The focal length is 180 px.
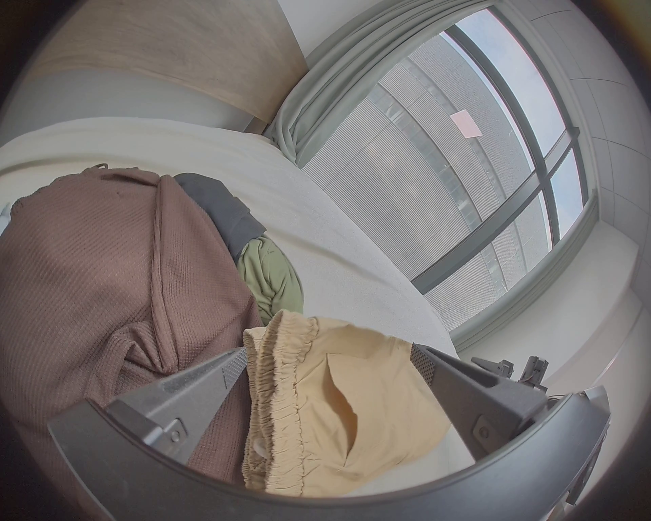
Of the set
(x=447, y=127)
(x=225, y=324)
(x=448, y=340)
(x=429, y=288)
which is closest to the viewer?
(x=225, y=324)

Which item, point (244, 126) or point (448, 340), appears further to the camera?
point (448, 340)

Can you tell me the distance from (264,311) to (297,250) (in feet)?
0.61

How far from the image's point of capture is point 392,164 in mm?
1030

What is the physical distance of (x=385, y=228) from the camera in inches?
48.94

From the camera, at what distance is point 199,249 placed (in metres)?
0.14

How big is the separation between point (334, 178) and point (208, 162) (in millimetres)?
915

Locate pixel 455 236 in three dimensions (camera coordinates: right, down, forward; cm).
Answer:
(105.4, -19.3, 121.9)

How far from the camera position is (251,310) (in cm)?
16.9

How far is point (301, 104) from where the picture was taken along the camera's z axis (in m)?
0.70

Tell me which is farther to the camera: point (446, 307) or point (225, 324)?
point (446, 307)

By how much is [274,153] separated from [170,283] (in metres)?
0.86

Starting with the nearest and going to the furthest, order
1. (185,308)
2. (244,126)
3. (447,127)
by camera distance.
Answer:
(185,308), (244,126), (447,127)

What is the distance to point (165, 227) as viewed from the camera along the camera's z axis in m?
0.11

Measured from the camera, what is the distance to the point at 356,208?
46.56 inches

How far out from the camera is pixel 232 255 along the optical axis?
179mm

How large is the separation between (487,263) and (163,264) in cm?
191.6

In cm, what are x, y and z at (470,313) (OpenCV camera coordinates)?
(147.1, 53.6, 142.2)

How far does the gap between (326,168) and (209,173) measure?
92.8 centimetres

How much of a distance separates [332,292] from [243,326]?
8.61 inches

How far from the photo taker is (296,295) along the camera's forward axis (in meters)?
0.22

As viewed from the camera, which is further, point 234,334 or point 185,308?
point 234,334

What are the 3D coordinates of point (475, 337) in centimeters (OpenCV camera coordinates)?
(152.8, 78.5, 135.7)
